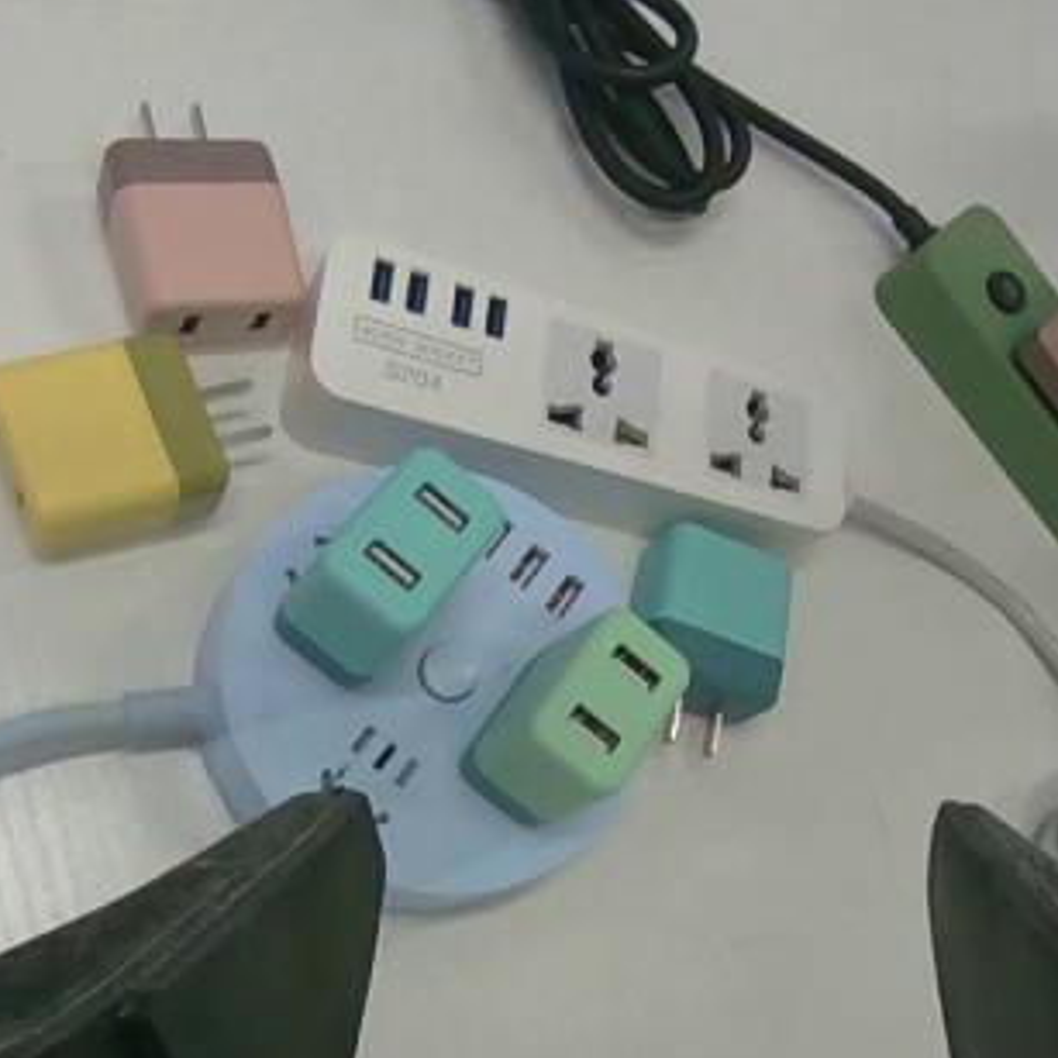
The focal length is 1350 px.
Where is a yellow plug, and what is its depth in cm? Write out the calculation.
Location: (105, 435)
Edges: (5, 468), (209, 417)
Size in the image = sqrt((209 - 5)^2 + (468 - 417)^2) = 210 px
True size: about 4.5 cm
Depth = focal length * true size / size in the image = 1350 * 4.5 / 210 = 28.9 cm
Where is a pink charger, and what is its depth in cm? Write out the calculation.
Location: (198, 211)
Edges: (180, 139), (222, 341)
Size in the image = sqrt((222 - 180)^2 + (341 - 139)^2) = 206 px
True size: about 5.0 cm
Depth = focal length * true size / size in the image = 1350 * 5.0 / 206 = 32.8 cm
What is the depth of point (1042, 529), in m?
0.47
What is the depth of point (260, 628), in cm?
30.6
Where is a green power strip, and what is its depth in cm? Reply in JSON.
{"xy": [963, 298], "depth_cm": 44.6}
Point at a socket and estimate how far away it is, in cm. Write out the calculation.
Location: (625, 425)
Edges: (310, 334), (846, 476)
Size in the image = sqrt((846 - 310)^2 + (476 - 334)^2) = 554 px
True size: about 15.6 cm
Depth = focal length * true size / size in the image = 1350 * 15.6 / 554 = 38.0 cm
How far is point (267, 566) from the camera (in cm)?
31.1
